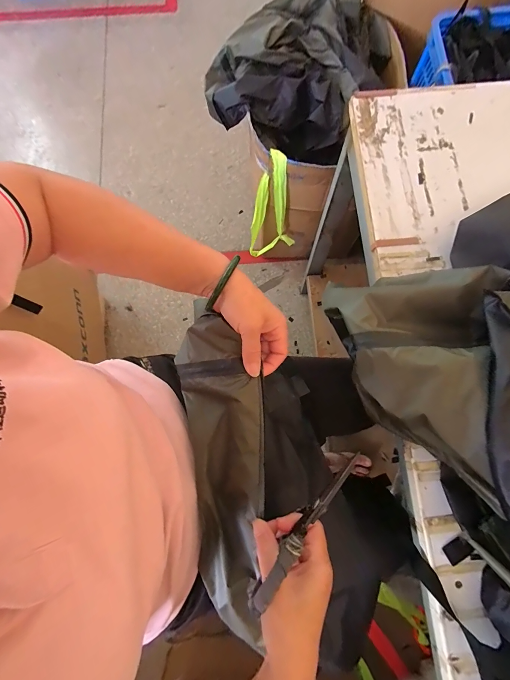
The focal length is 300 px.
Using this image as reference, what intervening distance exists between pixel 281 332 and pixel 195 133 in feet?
4.555

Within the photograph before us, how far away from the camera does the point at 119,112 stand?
53.82 inches

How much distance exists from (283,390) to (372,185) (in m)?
0.334

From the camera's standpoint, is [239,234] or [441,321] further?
[239,234]

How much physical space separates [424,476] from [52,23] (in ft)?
7.478

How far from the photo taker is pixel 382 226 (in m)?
0.436

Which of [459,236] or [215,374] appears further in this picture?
[459,236]

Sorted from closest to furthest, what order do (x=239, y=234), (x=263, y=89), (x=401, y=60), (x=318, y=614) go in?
1. (x=318, y=614)
2. (x=263, y=89)
3. (x=401, y=60)
4. (x=239, y=234)

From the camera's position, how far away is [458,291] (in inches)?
13.74

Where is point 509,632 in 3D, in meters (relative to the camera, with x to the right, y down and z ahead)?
(0.262, 0.302, 0.299)

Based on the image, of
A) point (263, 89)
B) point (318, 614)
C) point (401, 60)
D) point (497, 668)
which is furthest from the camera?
point (401, 60)

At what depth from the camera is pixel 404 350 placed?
32.4 cm

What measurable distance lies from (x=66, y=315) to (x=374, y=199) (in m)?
0.758

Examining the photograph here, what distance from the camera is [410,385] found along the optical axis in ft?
1.042

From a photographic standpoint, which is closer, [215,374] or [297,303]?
[215,374]

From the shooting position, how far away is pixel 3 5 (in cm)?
160.1

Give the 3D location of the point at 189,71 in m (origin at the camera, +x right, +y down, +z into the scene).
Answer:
(-0.306, -1.257, 1.414)

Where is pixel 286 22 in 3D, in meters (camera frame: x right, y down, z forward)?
(0.078, -0.798, 0.758)

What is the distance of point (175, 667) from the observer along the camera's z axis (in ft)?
2.207

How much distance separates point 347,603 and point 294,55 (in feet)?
3.750

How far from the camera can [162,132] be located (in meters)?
1.341

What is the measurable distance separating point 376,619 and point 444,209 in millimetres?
1185

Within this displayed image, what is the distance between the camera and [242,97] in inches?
30.54
